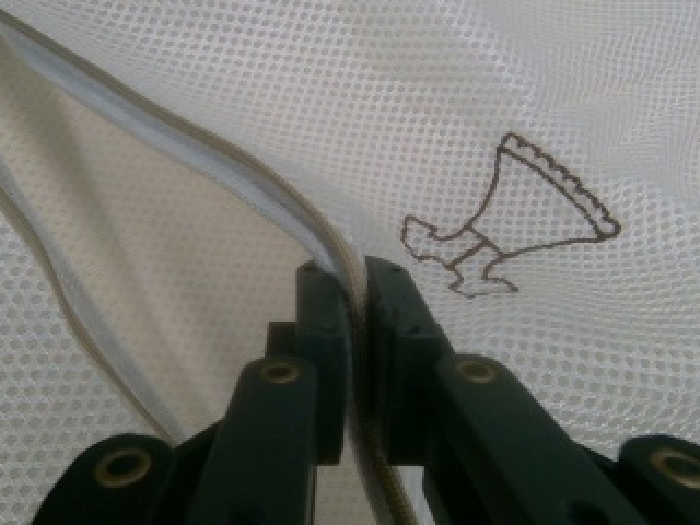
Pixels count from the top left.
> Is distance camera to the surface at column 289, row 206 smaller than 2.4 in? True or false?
False.
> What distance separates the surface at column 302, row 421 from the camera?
Roughly 2.4 in.
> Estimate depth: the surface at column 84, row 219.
Roughly 6.2 in.
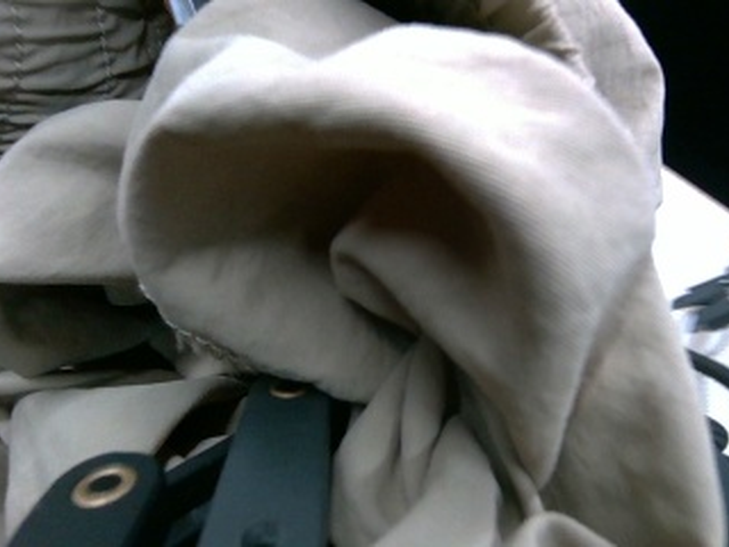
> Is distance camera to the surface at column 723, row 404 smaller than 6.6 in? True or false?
False.
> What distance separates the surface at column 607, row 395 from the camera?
Roughly 2.6 in.
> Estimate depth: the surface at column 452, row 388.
Roughly 3.1 in.
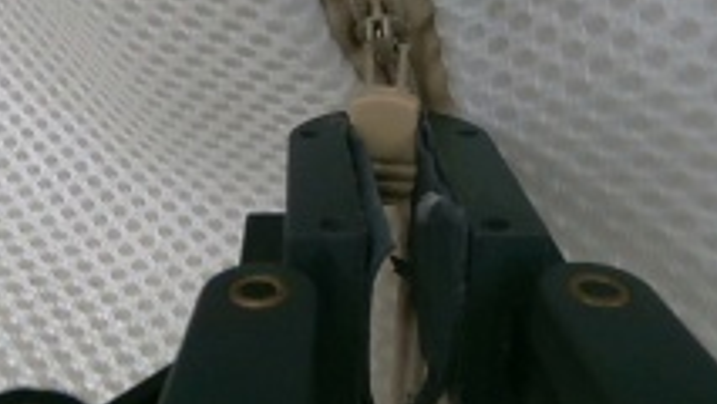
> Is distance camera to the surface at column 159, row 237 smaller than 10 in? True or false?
True.
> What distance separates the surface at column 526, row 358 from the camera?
Roughly 3.1 in.
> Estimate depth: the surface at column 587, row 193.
Roughly 4.4 in.
